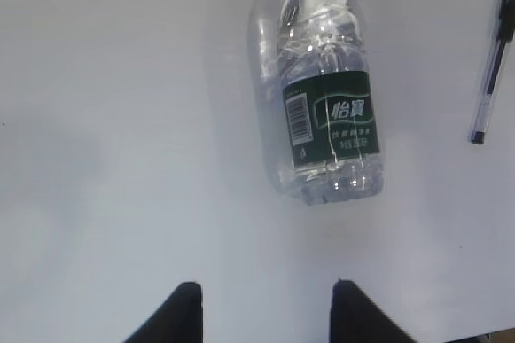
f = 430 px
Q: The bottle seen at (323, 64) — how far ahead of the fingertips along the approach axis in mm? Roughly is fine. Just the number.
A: 188
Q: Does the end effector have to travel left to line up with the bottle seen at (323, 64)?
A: no
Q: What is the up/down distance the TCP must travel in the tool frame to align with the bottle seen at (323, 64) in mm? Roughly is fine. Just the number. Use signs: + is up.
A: +52
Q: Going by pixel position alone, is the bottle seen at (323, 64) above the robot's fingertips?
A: yes
